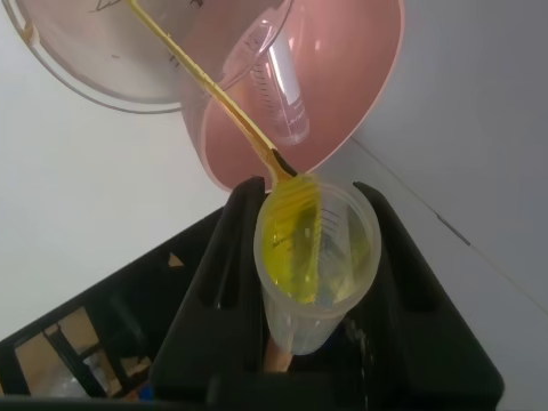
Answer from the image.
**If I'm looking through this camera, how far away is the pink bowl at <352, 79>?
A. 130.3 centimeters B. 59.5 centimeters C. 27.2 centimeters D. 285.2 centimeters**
C

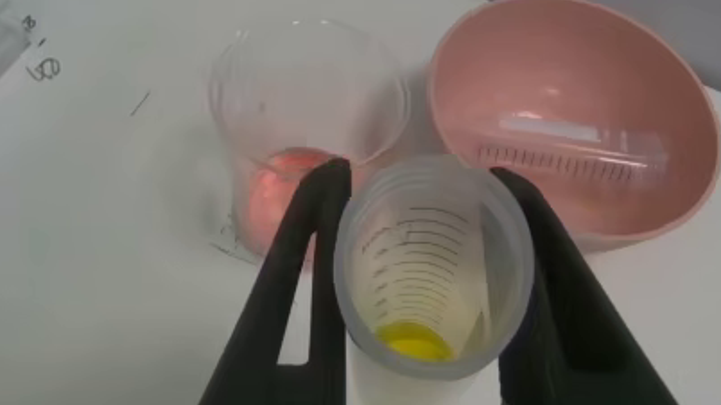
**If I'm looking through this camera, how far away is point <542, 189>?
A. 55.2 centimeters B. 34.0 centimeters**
B

